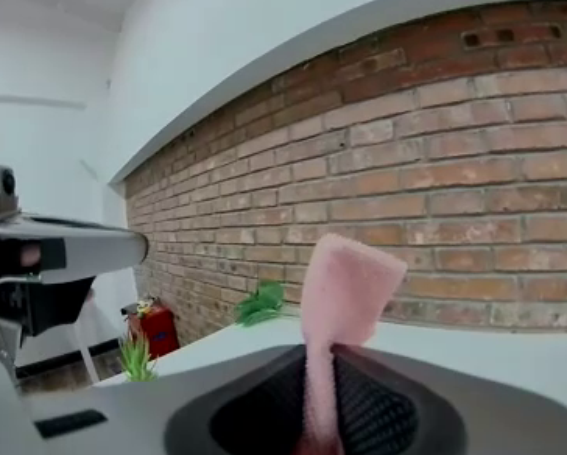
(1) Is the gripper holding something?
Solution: Yes, the gripper is holding something.
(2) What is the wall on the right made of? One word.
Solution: Brick
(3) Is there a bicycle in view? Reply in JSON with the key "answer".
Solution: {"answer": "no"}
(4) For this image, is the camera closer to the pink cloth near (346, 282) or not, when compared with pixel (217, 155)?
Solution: yep
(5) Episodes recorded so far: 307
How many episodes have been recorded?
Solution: So far, 307 episodes have been recorded.
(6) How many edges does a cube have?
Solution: A cube has 12 edges.
